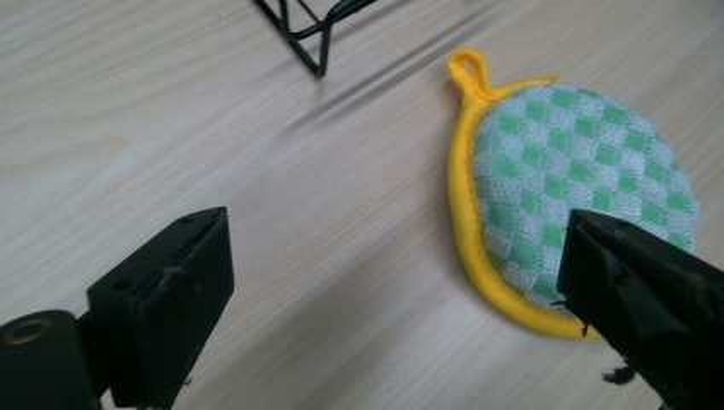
measured depth of point column 128, row 84 ... 167 millimeters
how much farther point column 420, row 36 is than point column 272, row 190 ... 38 millimeters
point column 263, row 45 compared to point column 130, row 275, nearer ... point column 130, row 275
range offset point column 453, row 251 behind point column 116, row 253 ... 25 millimeters
distance between point column 263, row 45 and point column 116, row 253 ... 117 millimeters
straight-line distance point column 128, row 84 to point column 272, row 190 ... 82 millimeters
Distance (point column 453, row 251, point column 420, row 36) ... 119 millimeters
